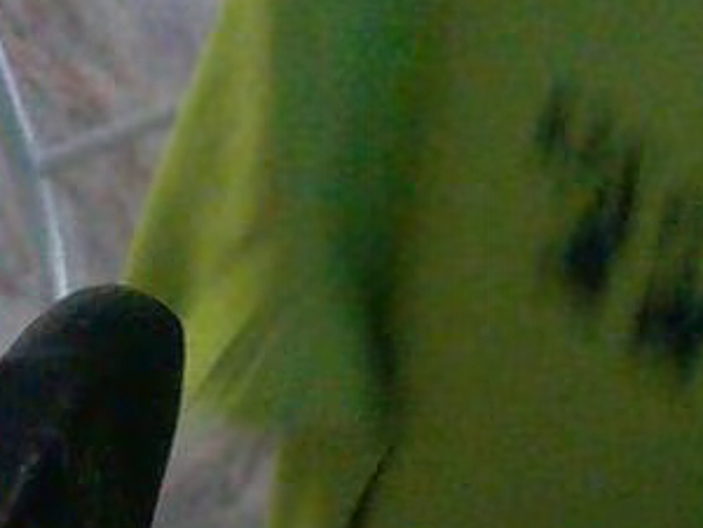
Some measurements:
Question: Tell me how far into the scene the spot at pixel <99, 308> sits, measured from the camera.
A: 9 cm
B: 5 cm
Answer: A

Question: Can you tell how far the spot at pixel <612, 210> is from the camera?
A: 39 cm
B: 18 cm
Answer: B

Question: The spot at pixel <8, 287>: less than 48 cm from camera?
A: No
B: Yes
Answer: A

Question: The spot at pixel <638, 235> to the spot at pixel <99, 308>, how far?
A: 44 cm
B: 28 cm
C: 12 cm
D: 18 cm
Answer: C

